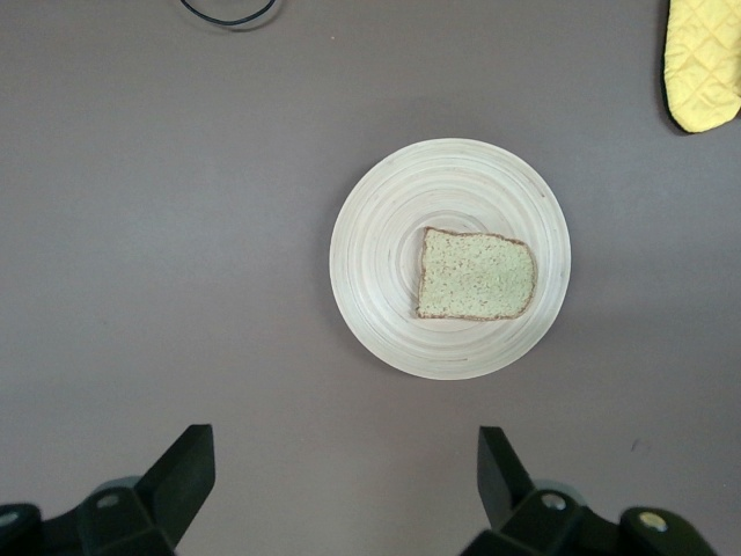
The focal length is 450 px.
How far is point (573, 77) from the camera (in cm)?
57.7
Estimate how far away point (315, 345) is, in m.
0.613
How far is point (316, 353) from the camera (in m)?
0.614
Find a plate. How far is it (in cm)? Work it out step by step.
Position in the image: (446, 184)
Edge pixels: (330, 259), (570, 259)
Size in the image = 570 - 330 = 240 px
Actual size ≈ 30.0 cm
Distance from the camera = focal length × actual size / size in the image = 450 × 30.0 / 240 = 56.2 cm
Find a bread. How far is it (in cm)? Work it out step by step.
Position in the image: (479, 277)
Edge pixels: (421, 272), (535, 282)
Size in the image = √((535 - 421)² + (282 - 272)²) = 114 px
Actual size ≈ 14.3 cm
Distance from the camera = focal length × actual size / size in the image = 450 × 14.3 / 114 = 56.4 cm
